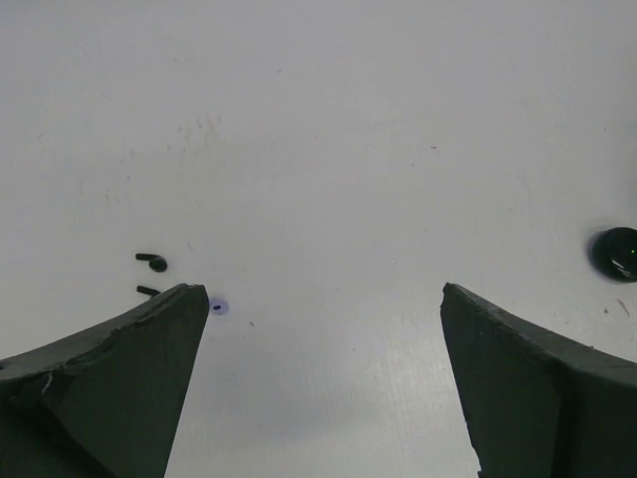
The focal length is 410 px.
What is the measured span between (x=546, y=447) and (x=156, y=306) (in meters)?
0.100

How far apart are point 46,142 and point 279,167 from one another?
9.22 inches

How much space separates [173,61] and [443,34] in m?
0.285

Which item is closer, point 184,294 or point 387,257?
point 184,294

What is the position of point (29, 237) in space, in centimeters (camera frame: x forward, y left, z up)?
(37.8, 26.7, 0.1)

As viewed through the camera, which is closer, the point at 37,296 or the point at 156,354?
the point at 156,354

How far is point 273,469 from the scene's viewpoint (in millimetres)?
320

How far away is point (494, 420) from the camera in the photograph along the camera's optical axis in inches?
3.98

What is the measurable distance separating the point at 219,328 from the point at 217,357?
24mm

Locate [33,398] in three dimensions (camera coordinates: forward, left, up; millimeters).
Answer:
(64, 45, -25)

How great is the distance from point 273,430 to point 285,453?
20 millimetres

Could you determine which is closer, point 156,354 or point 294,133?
point 156,354

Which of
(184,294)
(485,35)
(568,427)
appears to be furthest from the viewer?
(485,35)

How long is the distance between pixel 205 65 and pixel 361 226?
23.6cm

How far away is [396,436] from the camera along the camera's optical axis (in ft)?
1.064

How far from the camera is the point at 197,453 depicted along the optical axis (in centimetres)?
32.4

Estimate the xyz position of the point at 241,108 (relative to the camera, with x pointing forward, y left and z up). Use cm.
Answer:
(41.3, 7.7, 13.0)

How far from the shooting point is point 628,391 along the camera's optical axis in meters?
0.057

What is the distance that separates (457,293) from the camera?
0.429 feet

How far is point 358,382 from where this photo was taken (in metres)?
0.337

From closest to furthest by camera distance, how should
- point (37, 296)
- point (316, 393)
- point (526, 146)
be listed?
point (316, 393)
point (37, 296)
point (526, 146)

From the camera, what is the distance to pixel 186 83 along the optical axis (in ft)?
1.386

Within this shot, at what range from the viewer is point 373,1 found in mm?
449
